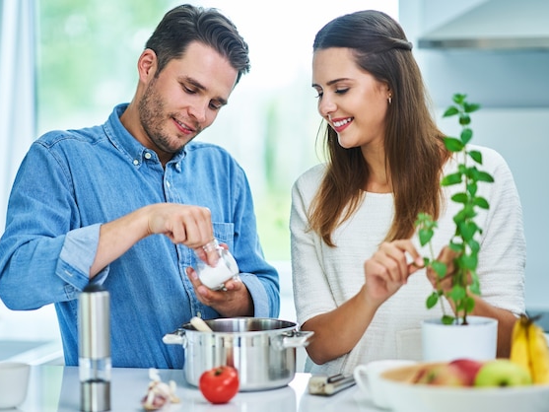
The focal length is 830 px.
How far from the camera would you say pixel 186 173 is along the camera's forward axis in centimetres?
206

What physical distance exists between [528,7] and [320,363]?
1489mm

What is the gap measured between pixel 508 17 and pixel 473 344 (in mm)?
1709

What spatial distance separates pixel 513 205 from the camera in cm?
184

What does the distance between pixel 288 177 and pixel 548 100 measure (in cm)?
103

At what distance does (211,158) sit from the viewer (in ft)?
7.08

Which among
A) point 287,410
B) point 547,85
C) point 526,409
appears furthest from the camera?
point 547,85

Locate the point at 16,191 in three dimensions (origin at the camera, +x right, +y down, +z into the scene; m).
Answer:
(-0.57, -0.03, 1.82)

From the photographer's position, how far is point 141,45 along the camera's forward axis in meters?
3.48

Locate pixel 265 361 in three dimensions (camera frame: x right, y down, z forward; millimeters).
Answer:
(-16, 271, 1459)

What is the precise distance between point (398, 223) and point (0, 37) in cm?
225

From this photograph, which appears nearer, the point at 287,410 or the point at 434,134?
the point at 287,410

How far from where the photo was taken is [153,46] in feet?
6.71

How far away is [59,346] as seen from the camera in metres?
2.78

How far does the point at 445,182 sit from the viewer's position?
50.1 inches

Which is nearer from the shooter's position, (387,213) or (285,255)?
(387,213)

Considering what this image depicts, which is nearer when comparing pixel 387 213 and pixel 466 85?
pixel 387 213

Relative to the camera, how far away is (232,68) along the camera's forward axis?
2.01 meters

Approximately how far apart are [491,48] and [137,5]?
149 centimetres

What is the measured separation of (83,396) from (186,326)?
0.25 metres

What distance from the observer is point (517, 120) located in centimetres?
297

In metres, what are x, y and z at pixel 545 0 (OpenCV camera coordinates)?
(0.88, -0.66, 2.71)

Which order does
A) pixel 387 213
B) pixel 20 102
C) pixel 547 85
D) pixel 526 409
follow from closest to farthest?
pixel 526 409 < pixel 387 213 < pixel 547 85 < pixel 20 102
